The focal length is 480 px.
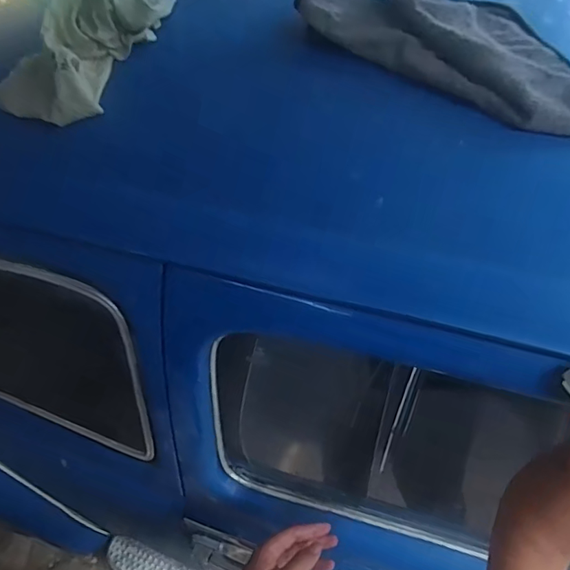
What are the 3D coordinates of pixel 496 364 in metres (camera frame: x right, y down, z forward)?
(0.333, 0.127, 0.755)

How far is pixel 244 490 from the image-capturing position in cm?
67.0

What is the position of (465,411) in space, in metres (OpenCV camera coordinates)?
(0.429, 0.303, 1.125)

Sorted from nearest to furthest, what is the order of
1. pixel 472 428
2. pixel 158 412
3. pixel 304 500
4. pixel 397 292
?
1. pixel 158 412
2. pixel 304 500
3. pixel 397 292
4. pixel 472 428

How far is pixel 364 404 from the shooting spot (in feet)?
4.079

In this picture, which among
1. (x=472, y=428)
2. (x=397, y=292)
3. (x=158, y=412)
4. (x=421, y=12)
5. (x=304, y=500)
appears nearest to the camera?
(x=421, y=12)

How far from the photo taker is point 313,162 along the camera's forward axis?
691 millimetres

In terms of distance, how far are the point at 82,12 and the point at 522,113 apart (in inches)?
18.56

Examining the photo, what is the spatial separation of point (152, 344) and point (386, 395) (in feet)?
2.844

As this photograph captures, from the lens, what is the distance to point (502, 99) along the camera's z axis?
0.463m

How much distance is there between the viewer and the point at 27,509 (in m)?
1.429

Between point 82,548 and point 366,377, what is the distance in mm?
1017

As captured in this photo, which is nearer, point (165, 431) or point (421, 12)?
point (421, 12)

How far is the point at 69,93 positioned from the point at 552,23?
67.8 cm

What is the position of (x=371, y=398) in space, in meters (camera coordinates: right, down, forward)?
(0.230, 0.304, 1.251)

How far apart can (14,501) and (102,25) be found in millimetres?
1474

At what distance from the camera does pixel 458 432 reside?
1122 mm

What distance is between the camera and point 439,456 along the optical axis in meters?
1.125

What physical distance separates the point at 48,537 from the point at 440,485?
3.874 feet

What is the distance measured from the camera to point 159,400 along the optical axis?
579mm

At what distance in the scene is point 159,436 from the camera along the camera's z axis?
25.07 inches

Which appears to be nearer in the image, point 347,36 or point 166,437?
point 347,36

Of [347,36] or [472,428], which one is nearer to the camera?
[347,36]
